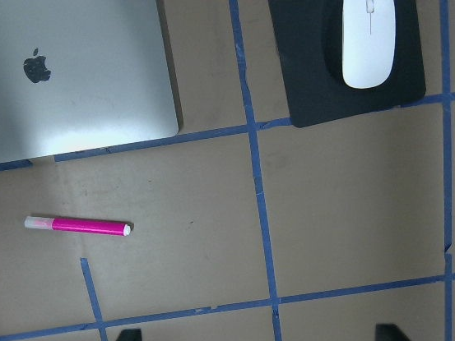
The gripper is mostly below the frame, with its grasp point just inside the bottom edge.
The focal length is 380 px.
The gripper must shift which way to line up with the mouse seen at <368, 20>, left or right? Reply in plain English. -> To line up with the mouse seen at <368, 20>, the gripper must shift right.
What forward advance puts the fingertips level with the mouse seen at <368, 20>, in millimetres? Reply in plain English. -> Along the gripper's pointing direction, the mouse seen at <368, 20> lies ahead of the fingertips by 289 mm.
